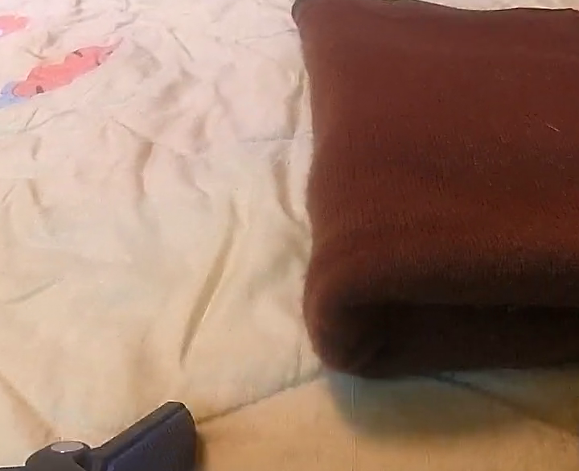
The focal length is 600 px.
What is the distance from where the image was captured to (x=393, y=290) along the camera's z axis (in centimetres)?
13.0

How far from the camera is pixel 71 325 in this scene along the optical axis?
182 millimetres

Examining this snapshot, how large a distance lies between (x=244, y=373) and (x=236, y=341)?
0.040 ft

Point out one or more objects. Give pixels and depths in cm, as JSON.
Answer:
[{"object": "yellow flowered quilt", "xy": [62, 180], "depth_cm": 25.2}, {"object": "brown knitted garment", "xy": [576, 180], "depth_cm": 15.9}]

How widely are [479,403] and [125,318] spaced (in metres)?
0.109

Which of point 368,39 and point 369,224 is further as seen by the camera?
point 368,39

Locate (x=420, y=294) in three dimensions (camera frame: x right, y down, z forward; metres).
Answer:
(0.029, 0.013, 0.131)

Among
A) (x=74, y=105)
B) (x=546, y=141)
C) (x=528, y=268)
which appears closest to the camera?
(x=528, y=268)

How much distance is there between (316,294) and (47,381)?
89 millimetres

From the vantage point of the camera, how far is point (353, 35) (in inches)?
10.35

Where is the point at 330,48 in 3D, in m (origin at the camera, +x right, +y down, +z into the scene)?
(0.016, -0.080, 0.251)

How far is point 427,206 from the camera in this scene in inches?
5.72

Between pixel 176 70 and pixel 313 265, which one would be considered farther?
pixel 176 70

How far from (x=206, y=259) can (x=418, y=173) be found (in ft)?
0.263

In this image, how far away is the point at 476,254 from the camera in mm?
131

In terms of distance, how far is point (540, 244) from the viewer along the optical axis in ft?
0.435

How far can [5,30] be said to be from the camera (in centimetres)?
47.8

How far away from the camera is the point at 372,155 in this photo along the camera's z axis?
166mm
